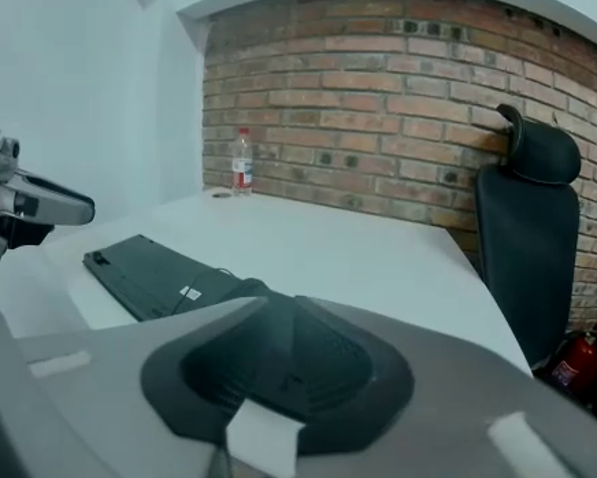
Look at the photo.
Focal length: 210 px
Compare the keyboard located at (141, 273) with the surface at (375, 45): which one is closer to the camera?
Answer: the keyboard located at (141, 273)
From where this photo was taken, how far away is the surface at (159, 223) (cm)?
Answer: 42.6 cm
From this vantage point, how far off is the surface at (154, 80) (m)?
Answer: 0.450 m
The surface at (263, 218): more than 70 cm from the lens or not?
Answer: no
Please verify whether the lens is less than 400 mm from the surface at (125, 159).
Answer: no
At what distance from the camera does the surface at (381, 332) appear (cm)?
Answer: 7.9 cm
